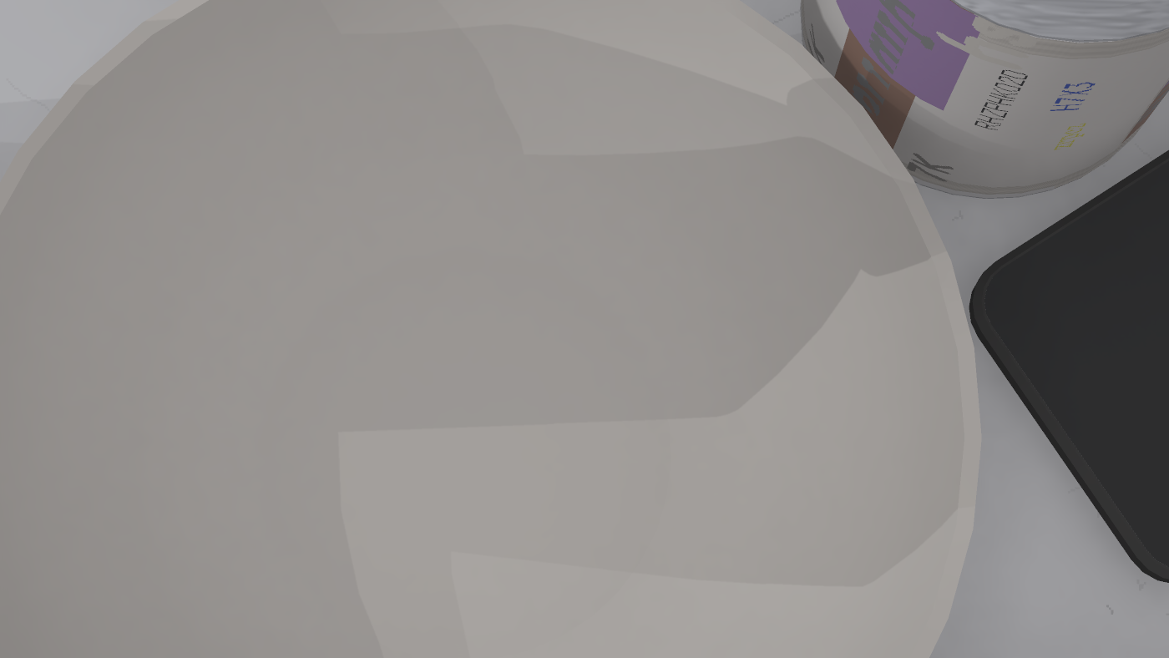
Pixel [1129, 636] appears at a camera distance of 49.6 centimetres.
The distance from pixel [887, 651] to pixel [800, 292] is 7.2 centimetres.
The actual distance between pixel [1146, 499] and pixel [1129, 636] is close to 2.7 centimetres.
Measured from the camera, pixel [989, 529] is 50.0 centimetres away.
